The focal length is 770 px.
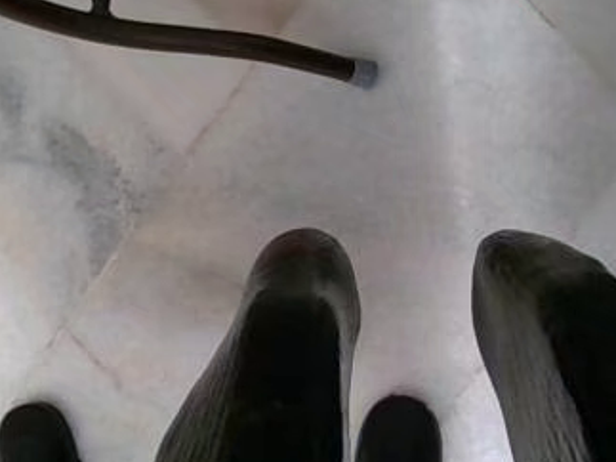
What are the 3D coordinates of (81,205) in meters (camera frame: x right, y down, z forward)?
(-0.206, -0.024, 0.706)

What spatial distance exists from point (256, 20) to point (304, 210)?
0.185m

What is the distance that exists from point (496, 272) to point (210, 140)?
24.46 inches

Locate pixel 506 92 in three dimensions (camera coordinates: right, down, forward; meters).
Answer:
(0.174, -0.121, 0.668)

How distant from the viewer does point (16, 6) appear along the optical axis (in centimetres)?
53.4

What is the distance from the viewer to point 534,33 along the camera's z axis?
26.42 inches

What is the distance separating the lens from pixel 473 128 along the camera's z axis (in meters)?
0.668

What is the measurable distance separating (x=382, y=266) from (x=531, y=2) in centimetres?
27.0

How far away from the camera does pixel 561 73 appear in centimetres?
66.4

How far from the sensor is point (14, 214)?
0.715 metres

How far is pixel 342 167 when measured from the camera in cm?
67.9

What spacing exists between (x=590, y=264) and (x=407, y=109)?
60.9 cm

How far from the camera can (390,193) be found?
0.671 m

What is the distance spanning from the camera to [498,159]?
26.08 inches

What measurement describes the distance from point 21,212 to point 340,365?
691 millimetres

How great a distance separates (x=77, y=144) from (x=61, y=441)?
263mm

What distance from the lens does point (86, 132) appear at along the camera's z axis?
28.15 inches

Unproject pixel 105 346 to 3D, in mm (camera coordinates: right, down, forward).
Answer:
(-177, 101, 686)
